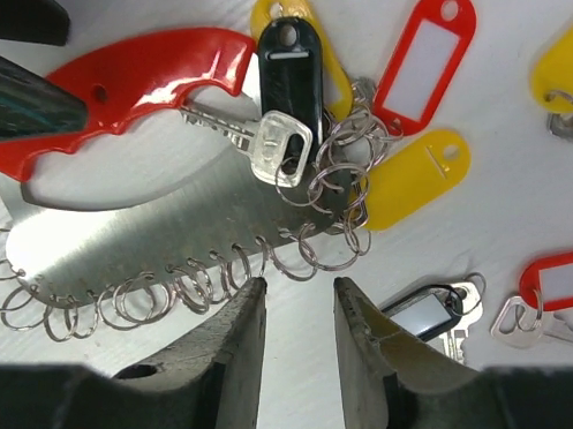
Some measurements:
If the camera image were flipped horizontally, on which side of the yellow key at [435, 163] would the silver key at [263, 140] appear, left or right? Right.
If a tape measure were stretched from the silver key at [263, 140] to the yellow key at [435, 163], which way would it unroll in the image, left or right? Right.
